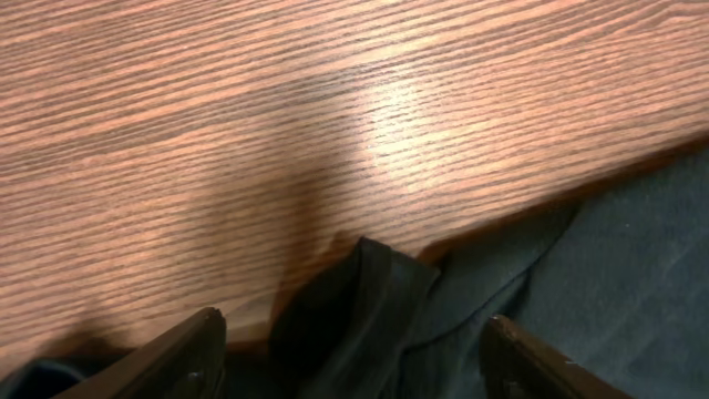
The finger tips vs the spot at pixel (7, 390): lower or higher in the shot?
In the shot, the finger tips appear higher than the spot at pixel (7, 390).
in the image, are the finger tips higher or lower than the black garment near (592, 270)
In the image, the finger tips appear lower than the black garment near (592, 270).
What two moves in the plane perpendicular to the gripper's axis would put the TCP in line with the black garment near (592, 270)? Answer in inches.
Shift 4.5 in to the right and 1.3 in down.
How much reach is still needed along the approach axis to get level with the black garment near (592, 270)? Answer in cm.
Roughly 6.8 cm.
